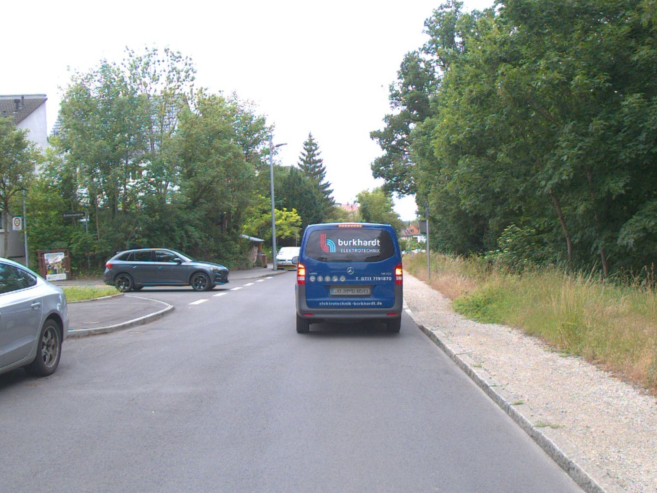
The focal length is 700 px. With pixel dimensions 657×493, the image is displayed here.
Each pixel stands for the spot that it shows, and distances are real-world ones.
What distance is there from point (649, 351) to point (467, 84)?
12.8m

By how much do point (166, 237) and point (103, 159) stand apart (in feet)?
18.5

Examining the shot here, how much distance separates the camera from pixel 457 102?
23.1m

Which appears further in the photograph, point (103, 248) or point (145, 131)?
point (145, 131)

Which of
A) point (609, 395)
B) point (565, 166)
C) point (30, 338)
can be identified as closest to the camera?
point (609, 395)

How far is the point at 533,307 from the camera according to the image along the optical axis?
1222 cm

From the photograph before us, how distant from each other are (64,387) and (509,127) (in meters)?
16.0

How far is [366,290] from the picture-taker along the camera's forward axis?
11.6 metres

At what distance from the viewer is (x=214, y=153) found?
37033 millimetres

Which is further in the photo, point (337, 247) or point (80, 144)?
point (80, 144)

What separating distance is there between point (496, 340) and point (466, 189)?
11.5 metres

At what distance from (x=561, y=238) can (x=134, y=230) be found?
2021 centimetres

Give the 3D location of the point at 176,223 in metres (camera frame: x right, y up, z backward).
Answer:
(-7.69, 1.11, -35.57)

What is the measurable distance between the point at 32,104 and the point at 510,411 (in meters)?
40.8

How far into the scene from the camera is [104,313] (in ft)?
49.7

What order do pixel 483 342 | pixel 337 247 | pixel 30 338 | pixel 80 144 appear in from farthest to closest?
1. pixel 80 144
2. pixel 337 247
3. pixel 483 342
4. pixel 30 338

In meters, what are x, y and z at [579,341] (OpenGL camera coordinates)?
(3.39, -1.22, -9.41)

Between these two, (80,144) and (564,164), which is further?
(80,144)

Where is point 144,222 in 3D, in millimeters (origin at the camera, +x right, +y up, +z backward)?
(-8899, 1080, -33865)

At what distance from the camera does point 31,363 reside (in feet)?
25.4

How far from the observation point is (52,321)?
8.25 metres

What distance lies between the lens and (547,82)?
17.1m

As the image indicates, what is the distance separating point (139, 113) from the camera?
33.4 m
